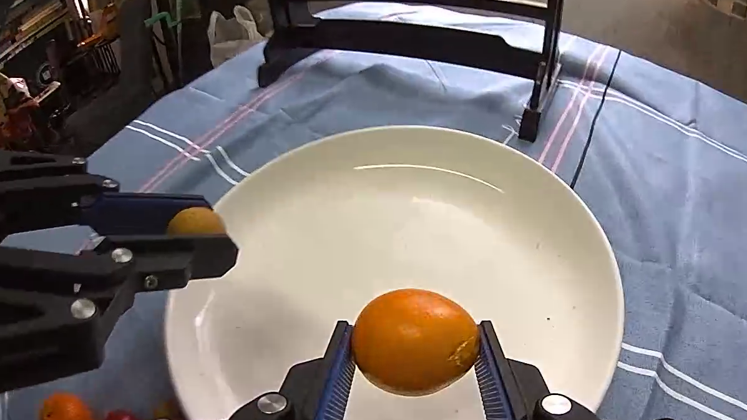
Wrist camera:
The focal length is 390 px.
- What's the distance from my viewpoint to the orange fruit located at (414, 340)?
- 10.4 centimetres.
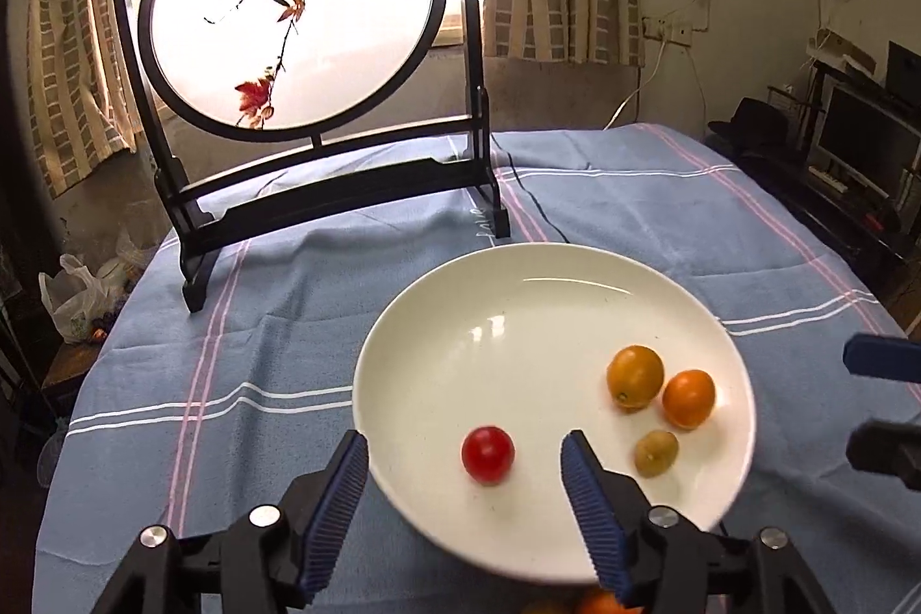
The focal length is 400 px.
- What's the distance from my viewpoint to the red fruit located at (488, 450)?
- 20.2 centimetres.
